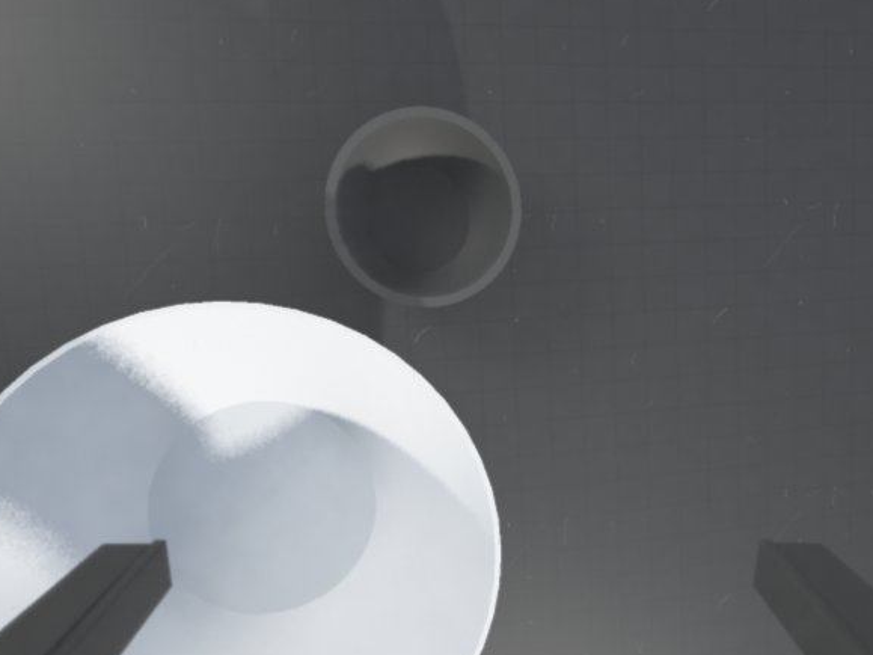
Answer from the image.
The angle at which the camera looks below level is 83 deg.
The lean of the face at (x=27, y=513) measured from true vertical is 32 deg.
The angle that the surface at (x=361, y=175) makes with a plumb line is 27 deg.
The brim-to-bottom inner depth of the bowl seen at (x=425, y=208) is 4.0 cm.
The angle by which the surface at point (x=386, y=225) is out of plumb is 90 deg.
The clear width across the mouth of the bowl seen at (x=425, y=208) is 7.9 cm.
